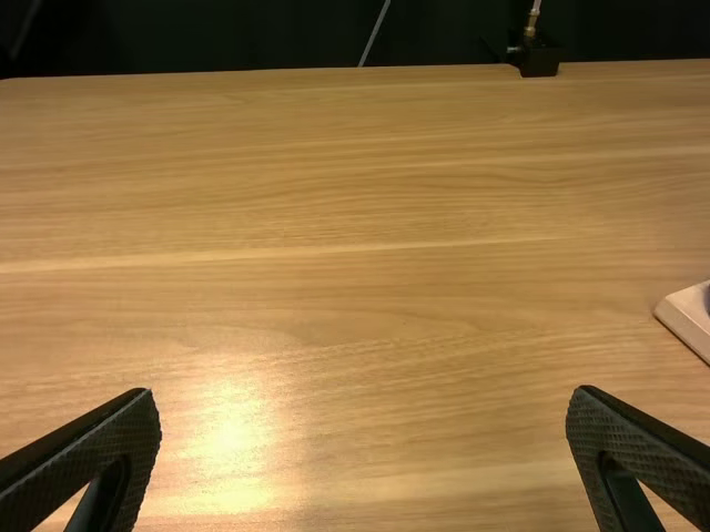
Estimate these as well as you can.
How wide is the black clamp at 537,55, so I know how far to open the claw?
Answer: A gripper closing on the black clamp at 537,55 needs an opening of about 6.8 centimeters.
